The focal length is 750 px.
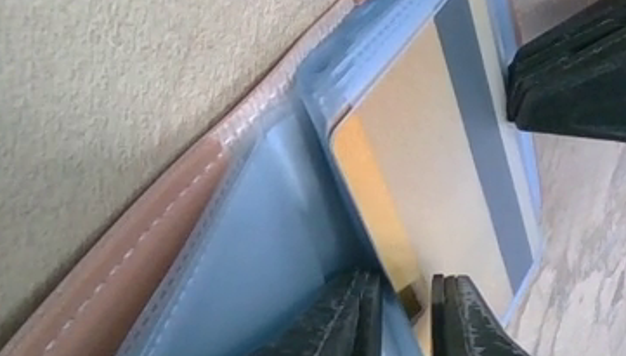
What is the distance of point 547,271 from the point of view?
10.15 inches

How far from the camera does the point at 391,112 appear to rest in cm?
14.2

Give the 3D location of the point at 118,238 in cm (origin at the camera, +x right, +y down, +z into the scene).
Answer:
(-2.6, 0.8, 10.8)

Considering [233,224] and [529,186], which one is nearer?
[233,224]

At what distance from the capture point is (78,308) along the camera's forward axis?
105mm

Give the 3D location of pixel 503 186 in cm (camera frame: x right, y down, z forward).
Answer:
(5.1, 0.2, 19.3)

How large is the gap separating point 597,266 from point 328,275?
21.2 cm

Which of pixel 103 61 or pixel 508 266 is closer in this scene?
pixel 103 61

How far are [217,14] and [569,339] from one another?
230 mm

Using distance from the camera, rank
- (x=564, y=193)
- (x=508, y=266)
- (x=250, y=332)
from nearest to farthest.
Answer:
(x=250, y=332), (x=508, y=266), (x=564, y=193)

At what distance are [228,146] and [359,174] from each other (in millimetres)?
26

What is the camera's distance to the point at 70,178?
10.1cm

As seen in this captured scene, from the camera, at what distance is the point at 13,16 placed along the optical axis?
0.09 m

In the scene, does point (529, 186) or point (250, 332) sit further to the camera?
point (529, 186)

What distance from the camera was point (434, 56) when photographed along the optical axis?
0.15m

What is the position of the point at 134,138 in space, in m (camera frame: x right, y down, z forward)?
(-0.024, -0.006, 0.108)

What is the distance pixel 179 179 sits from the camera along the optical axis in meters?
0.11

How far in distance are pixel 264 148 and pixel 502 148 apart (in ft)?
0.28

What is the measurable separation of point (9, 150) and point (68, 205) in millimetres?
11

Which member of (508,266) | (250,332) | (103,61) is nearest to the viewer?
(103,61)

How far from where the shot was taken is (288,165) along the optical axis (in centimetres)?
12.8

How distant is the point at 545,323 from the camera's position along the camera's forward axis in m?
0.26
